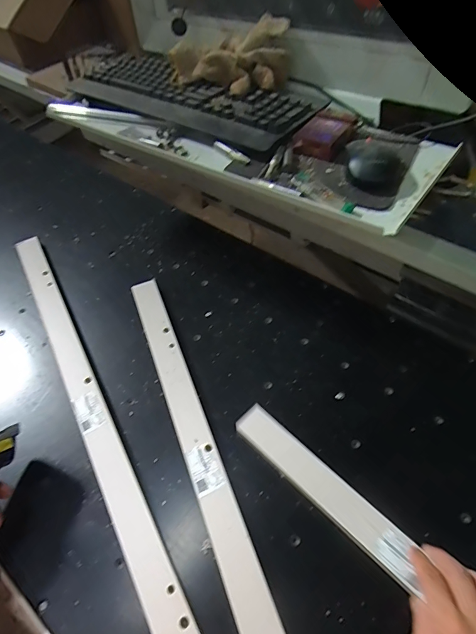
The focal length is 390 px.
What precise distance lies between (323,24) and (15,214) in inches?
30.61

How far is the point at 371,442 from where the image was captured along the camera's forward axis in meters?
0.516

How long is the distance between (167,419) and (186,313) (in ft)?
0.608

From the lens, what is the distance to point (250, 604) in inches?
15.87

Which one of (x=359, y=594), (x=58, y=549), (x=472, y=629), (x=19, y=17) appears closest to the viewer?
(x=472, y=629)

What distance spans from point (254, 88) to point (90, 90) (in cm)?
25.4

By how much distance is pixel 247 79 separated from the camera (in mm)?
583

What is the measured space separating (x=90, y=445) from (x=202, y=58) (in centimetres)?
57.9

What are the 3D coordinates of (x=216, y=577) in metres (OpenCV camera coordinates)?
(-0.023, 0.283, 0.426)

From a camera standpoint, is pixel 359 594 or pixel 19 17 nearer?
pixel 359 594

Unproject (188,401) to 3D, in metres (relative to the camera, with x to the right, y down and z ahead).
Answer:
(-0.069, 0.117, 0.544)

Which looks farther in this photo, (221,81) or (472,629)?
(221,81)

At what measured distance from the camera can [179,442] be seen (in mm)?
514

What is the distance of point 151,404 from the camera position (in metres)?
0.563

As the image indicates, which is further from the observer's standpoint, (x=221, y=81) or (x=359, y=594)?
(x=221, y=81)

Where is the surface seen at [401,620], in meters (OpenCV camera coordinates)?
(0.164, 0.305, 0.395)

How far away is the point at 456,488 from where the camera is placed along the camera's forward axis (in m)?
0.479

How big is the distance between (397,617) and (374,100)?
0.632 m

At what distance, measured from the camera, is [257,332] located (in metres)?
0.632

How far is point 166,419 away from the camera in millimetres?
546

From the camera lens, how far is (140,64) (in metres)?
0.679

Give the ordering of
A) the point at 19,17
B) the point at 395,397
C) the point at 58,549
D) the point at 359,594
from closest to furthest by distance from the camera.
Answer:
1. the point at 359,594
2. the point at 58,549
3. the point at 395,397
4. the point at 19,17

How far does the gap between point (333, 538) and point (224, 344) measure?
301 mm
